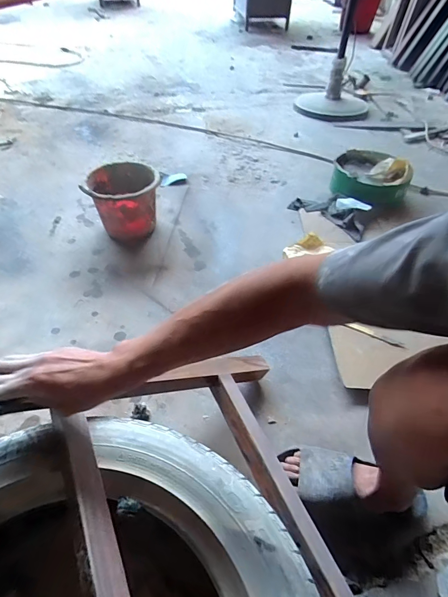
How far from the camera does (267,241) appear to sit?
1.092 metres

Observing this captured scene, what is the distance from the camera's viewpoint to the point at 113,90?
2029 mm

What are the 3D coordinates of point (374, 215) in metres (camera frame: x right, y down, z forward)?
(0.504, -0.279, 1.169)

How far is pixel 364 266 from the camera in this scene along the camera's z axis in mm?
290

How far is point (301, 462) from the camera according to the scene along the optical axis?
0.613 metres

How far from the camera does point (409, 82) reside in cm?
202.0

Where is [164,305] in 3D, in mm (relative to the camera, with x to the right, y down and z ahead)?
(-154, 18, 902)

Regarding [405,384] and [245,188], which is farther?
[245,188]

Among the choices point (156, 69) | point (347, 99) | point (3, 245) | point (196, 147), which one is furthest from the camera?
point (156, 69)

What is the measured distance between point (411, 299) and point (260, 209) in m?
1.005

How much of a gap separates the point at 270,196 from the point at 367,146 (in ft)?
1.780

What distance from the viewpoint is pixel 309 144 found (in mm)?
1489

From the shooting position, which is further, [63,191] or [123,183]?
[63,191]

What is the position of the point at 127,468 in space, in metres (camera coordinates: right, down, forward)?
(-0.126, 0.222, 0.455)

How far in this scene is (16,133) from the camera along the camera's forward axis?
1.546m

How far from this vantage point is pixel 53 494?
0.449 metres

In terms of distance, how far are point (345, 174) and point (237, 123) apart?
27.55 inches

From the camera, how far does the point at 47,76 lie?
2.075m

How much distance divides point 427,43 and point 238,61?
1147 mm

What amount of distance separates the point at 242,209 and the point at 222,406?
773 millimetres

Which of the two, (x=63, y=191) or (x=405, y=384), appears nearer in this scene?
(x=405, y=384)

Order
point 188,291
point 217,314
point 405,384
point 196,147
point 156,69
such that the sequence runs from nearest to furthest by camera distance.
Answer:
1. point 405,384
2. point 217,314
3. point 188,291
4. point 196,147
5. point 156,69

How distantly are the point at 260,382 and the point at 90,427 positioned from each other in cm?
38.5
